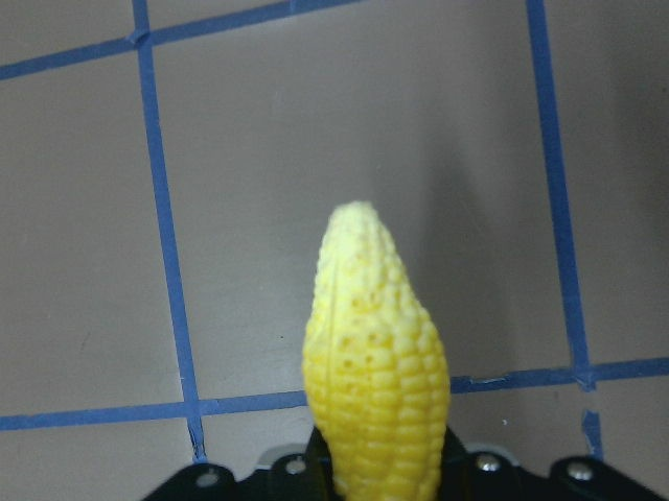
The z-distance from the camera to point (273, 260) is 30.9cm.
Between point (535, 40) and point (133, 473), the lens is nearest to point (535, 40).
The distance from the camera to point (170, 334) comes out to 32.1cm.
The segment joining point (341, 19) and point (133, 473) has a length of 32.8cm.
Measured from the camera, point (307, 89) is 30.4cm away.
The range from the camera to point (323, 116) is 30.2cm.
The image puts point (341, 19) at a depth of 30.0cm.
The 3D distance between point (273, 260) and point (307, 89) comes to 11.0cm.
